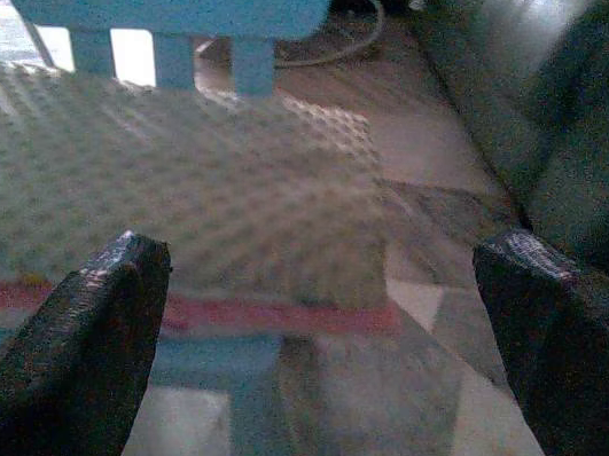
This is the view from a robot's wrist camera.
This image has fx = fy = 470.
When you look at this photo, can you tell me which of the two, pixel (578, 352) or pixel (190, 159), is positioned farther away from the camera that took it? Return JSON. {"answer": "pixel (190, 159)"}
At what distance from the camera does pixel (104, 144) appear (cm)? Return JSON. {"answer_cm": 38.4}
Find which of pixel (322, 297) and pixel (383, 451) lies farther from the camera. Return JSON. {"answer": "pixel (383, 451)"}
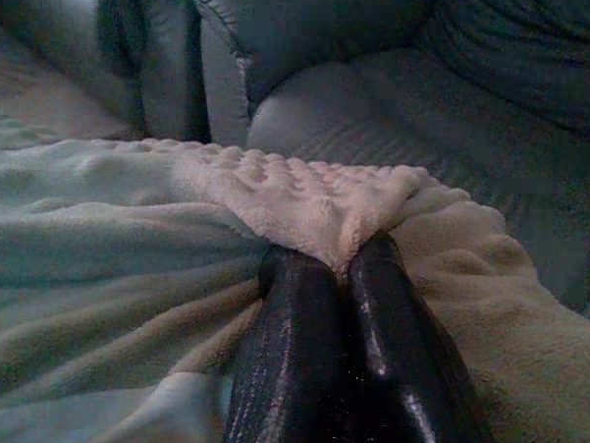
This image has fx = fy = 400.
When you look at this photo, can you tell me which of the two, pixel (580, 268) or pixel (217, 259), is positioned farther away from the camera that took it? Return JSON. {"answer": "pixel (580, 268)"}
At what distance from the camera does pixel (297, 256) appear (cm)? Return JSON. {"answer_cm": 8.5}
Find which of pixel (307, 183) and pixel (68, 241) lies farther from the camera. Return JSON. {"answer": "pixel (307, 183)"}
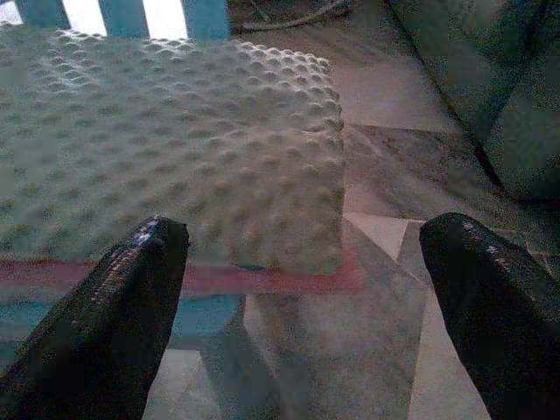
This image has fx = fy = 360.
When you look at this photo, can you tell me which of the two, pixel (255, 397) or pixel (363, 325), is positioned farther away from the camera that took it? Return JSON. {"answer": "pixel (363, 325)"}
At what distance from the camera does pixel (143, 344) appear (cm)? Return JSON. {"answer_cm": 7.3}
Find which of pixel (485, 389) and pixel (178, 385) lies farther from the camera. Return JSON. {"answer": "pixel (178, 385)"}
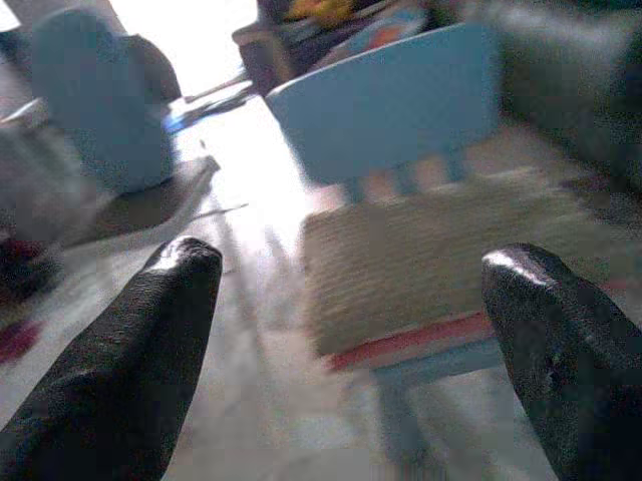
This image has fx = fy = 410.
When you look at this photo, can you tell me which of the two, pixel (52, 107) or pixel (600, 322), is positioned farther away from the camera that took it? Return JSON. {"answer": "pixel (52, 107)"}
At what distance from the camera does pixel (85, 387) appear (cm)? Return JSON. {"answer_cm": 5.6}
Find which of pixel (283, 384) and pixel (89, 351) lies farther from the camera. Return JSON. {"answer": "pixel (283, 384)"}
